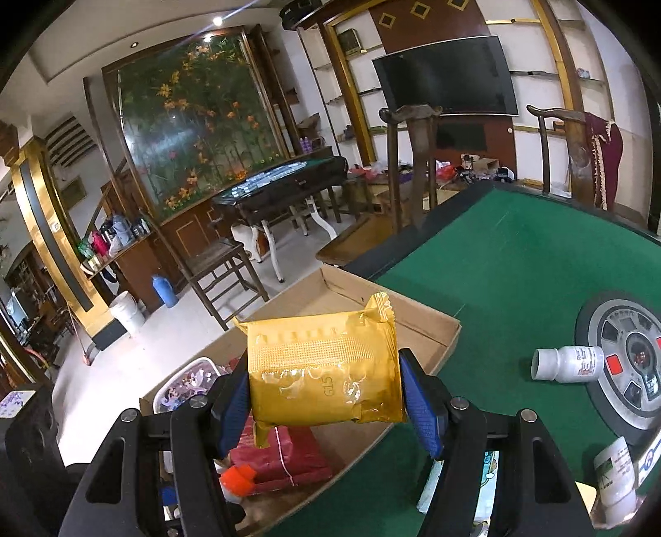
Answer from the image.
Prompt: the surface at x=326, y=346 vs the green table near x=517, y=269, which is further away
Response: the green table near x=517, y=269

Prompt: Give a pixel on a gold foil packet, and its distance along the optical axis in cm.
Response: x=326, y=372, 10 cm

